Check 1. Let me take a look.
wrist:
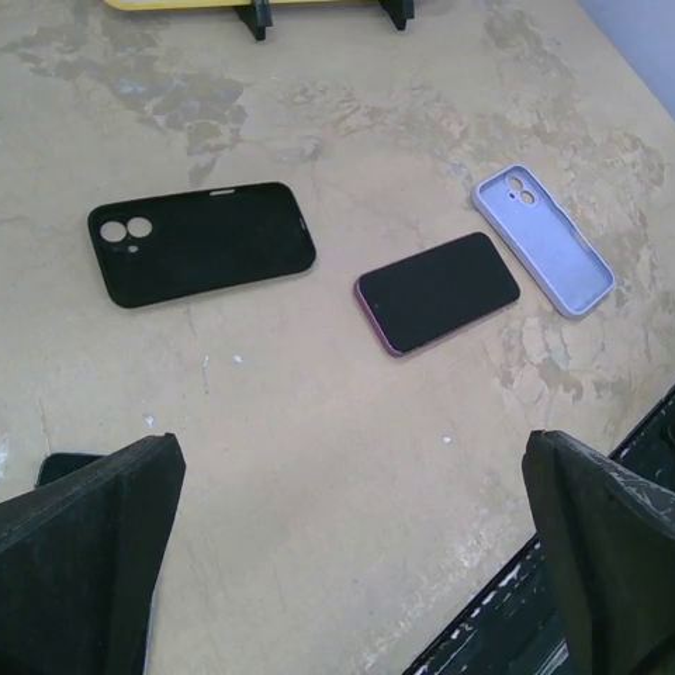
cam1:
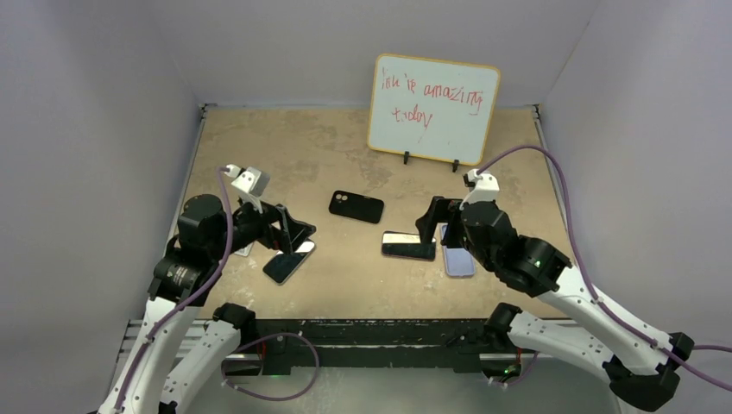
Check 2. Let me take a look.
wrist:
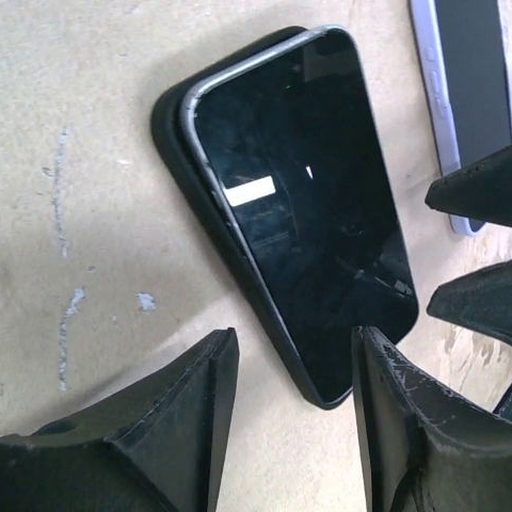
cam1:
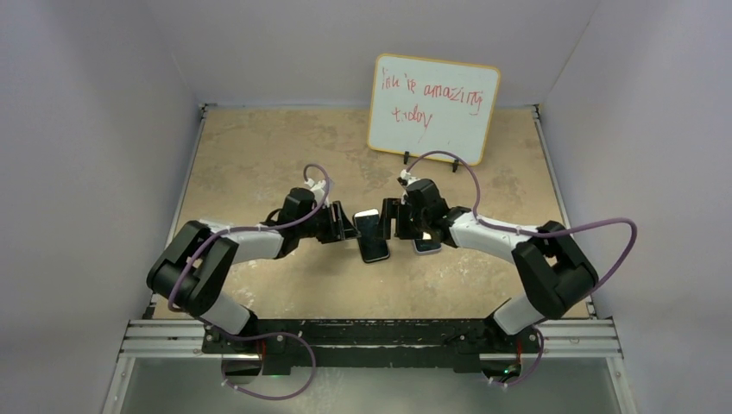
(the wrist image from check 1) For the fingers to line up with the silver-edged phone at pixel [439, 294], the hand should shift 5 centimeters right.
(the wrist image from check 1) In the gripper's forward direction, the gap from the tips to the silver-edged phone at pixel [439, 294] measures 28 centimeters.
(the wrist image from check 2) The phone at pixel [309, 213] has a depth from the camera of 17 centimeters.
